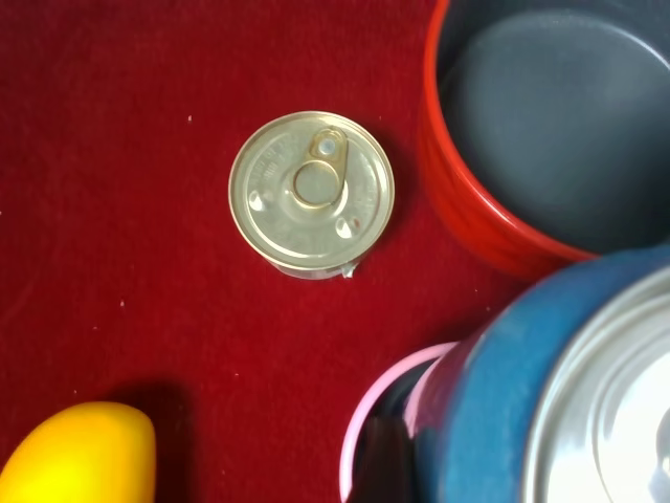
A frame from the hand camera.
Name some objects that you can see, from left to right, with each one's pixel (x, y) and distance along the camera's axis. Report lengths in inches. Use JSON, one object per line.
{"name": "yellow mango", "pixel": [88, 452], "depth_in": 8.7}
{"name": "small tin can", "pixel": [311, 192], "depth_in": 10.1}
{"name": "red pot", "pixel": [472, 215], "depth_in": 9.3}

